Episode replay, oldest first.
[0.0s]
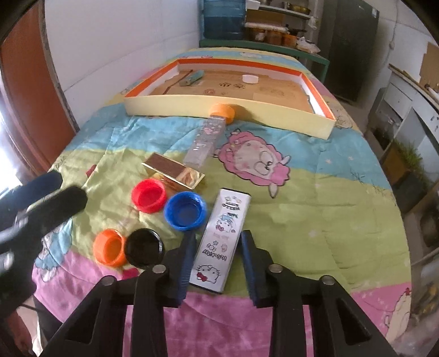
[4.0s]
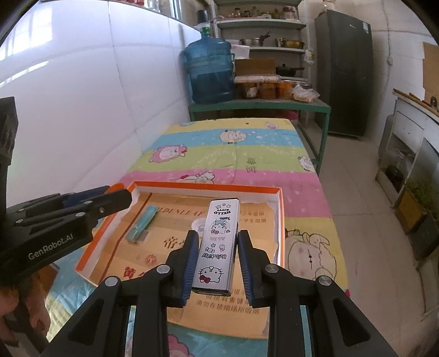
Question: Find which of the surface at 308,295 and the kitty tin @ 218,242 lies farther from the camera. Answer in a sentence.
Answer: Depth comparison of the surface at 308,295 and the kitty tin @ 218,242: the farther is the kitty tin @ 218,242.

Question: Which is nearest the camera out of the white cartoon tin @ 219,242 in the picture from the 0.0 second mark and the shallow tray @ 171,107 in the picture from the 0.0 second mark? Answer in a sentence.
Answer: In the depth comparison of the white cartoon tin @ 219,242 in the picture from the 0.0 second mark and the shallow tray @ 171,107 in the picture from the 0.0 second mark, the closer one is the white cartoon tin.

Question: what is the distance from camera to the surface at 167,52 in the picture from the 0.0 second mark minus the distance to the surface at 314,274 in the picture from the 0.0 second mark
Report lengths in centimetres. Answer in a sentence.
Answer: From the viewpoint, the surface at 167,52 in the picture from the 0.0 second mark is farther than the surface at 314,274 in the picture from the 0.0 second mark by approximately 39.8 centimetres.

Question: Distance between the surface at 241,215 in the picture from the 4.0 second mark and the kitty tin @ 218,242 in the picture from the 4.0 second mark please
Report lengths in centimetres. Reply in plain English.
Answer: Straight-line distance, the surface at 241,215 in the picture from the 4.0 second mark to the kitty tin @ 218,242 in the picture from the 4.0 second mark: 17.7 centimetres.

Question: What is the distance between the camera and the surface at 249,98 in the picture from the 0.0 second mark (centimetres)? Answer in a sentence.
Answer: The camera's distance to the surface at 249,98 in the picture from the 0.0 second mark comes out to 25.9 centimetres.

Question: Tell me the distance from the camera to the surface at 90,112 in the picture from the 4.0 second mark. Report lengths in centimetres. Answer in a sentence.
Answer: The camera is separated from the surface at 90,112 in the picture from the 4.0 second mark by 32.5 centimetres.

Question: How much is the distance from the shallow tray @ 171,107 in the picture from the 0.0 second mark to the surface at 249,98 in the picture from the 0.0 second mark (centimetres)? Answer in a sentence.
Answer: The distance of the shallow tray @ 171,107 in the picture from the 0.0 second mark from the surface at 249,98 in the picture from the 0.0 second mark is about 12.3 centimetres.

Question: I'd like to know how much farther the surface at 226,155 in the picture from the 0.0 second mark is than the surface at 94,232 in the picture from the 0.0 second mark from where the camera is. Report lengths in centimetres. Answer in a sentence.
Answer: From the camera, the surface at 226,155 in the picture from the 0.0 second mark is more distant than the surface at 94,232 in the picture from the 0.0 second mark by 5.7 centimetres.

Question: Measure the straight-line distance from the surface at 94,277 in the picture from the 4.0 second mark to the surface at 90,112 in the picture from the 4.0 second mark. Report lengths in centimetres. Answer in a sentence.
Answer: The vector from the surface at 94,277 in the picture from the 4.0 second mark to the surface at 90,112 in the picture from the 4.0 second mark has a length of 37.0 centimetres.

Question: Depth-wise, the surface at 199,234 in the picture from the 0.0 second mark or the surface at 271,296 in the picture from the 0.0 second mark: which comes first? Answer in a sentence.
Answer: Between the surface at 199,234 in the picture from the 0.0 second mark and the surface at 271,296 in the picture from the 0.0 second mark, the one more in the foreground is the surface at 271,296 in the picture from the 0.0 second mark.

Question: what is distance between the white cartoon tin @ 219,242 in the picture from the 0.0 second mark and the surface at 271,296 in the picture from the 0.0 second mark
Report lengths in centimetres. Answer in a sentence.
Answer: distance from the white cartoon tin @ 219,242 in the picture from the 0.0 second mark to the surface at 271,296 in the picture from the 0.0 second mark is roughly 5.6 centimetres

